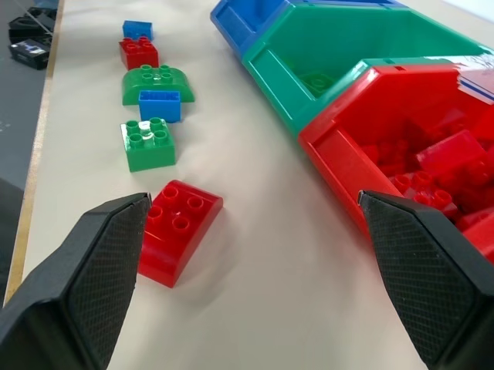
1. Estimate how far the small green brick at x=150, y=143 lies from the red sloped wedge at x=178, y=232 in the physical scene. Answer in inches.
3.1 inches.
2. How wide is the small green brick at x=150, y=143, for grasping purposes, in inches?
1.3 inches.
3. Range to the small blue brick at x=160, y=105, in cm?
24.1 centimeters.
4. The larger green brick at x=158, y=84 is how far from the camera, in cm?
26.5 centimeters.
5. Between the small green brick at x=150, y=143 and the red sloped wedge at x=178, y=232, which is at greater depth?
The small green brick.
